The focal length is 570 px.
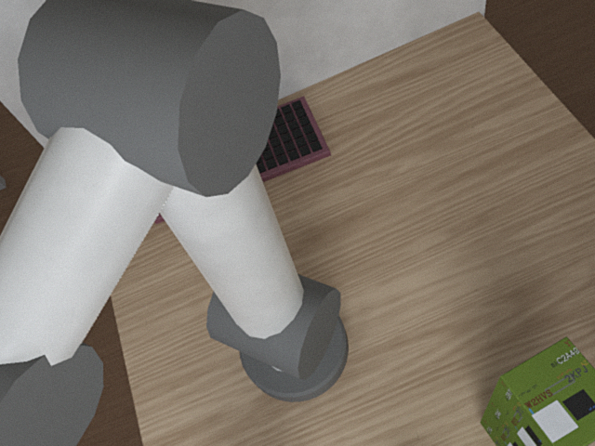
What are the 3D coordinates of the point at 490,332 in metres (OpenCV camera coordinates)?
(0.243, 0.138, 0.739)

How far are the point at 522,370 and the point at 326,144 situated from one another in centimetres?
50.2

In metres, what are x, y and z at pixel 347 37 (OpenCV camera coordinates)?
(0.081, -0.302, 0.943)

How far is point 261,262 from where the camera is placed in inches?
19.11

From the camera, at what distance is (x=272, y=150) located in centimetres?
92.7

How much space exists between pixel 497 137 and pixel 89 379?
0.686 metres

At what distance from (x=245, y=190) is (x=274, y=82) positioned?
0.278 feet

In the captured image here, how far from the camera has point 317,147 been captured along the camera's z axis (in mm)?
910

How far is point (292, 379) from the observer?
0.719 meters

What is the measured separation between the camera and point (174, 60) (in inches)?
11.25

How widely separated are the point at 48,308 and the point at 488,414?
1.561ft

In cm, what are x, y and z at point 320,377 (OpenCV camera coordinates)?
(2.8, 19.1, 71.4)

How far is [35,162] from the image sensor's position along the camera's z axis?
1883 millimetres

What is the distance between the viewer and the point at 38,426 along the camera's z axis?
39.3cm

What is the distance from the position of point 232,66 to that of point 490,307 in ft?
1.828

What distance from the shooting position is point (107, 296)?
0.387 meters

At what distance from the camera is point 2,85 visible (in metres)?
0.775
